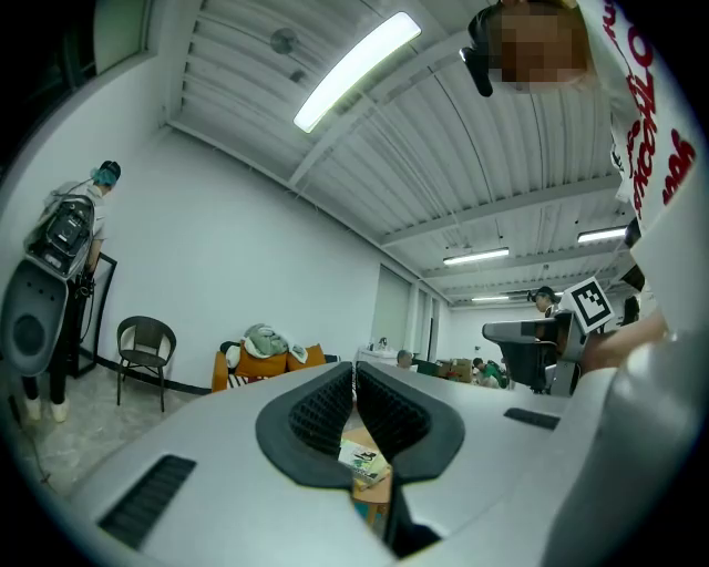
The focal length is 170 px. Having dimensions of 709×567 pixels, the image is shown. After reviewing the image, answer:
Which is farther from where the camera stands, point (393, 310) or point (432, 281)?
point (432, 281)

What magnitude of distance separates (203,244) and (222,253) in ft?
0.761

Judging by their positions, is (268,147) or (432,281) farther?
(432,281)

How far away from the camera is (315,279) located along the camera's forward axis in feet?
7.831

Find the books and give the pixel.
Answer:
[365, 460]

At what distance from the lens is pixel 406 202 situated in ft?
7.512

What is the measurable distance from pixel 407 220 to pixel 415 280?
2.246 metres

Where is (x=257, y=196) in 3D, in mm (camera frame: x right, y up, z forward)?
(-1237, 1092, 1904)

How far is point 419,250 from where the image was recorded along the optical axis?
3.513m

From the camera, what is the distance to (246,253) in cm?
178.2

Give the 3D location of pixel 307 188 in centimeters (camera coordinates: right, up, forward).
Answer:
(-64.0, 130.2, 219.0)

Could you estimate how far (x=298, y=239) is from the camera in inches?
89.26

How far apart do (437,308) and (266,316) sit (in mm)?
5232

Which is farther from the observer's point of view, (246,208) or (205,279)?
(246,208)

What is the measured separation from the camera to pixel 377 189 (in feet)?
7.164

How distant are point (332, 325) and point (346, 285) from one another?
27.05 inches

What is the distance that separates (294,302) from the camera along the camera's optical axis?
2.125m

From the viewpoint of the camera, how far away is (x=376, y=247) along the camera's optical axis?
3.439 meters
